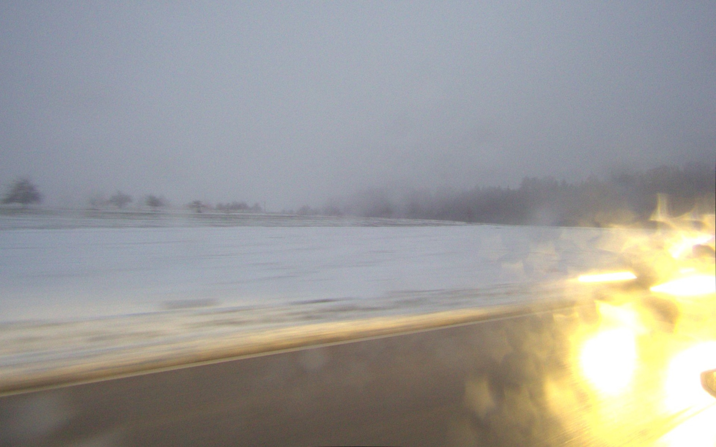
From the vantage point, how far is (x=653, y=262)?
768 cm

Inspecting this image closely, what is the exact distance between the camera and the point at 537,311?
7.03 metres

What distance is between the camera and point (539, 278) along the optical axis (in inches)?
502

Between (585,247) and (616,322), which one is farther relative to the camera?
(585,247)

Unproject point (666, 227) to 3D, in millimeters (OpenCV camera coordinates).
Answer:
(6329, 25, 7607)

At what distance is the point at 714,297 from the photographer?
7069 millimetres

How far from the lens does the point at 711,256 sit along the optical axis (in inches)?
284

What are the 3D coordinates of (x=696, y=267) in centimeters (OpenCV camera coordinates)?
(666, 79, 728)

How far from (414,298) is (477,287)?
242cm

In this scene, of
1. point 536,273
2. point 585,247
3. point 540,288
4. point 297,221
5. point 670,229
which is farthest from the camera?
point 297,221

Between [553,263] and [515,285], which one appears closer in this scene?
[515,285]

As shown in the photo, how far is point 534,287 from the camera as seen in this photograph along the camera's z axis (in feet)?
37.8

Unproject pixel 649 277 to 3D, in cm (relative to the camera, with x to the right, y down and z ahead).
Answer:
(607, 104, 773)

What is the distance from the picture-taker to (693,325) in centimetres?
595

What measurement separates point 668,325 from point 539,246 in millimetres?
15404

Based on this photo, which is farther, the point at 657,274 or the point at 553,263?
the point at 553,263

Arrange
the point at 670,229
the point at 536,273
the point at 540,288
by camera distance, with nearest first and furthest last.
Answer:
the point at 670,229 → the point at 540,288 → the point at 536,273

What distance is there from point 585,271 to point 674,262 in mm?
7400

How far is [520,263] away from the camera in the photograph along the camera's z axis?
14.6 metres

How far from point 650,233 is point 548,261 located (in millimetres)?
8065

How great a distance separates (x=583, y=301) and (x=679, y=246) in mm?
2060

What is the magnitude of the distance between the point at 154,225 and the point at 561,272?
26.1 meters

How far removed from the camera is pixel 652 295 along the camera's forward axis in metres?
7.65
